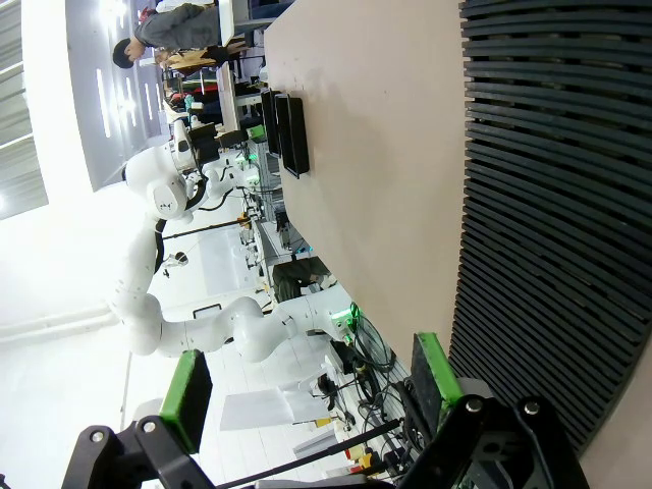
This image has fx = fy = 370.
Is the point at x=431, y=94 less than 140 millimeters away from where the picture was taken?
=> no
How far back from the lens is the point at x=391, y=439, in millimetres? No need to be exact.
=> Depth: 1067 millimeters.
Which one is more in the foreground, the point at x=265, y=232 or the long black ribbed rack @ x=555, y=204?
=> The long black ribbed rack @ x=555, y=204 is nearer.
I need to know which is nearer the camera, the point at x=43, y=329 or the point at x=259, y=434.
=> The point at x=259, y=434.
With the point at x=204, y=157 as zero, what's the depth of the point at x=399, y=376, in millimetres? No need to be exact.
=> Approximately 152 millimeters.
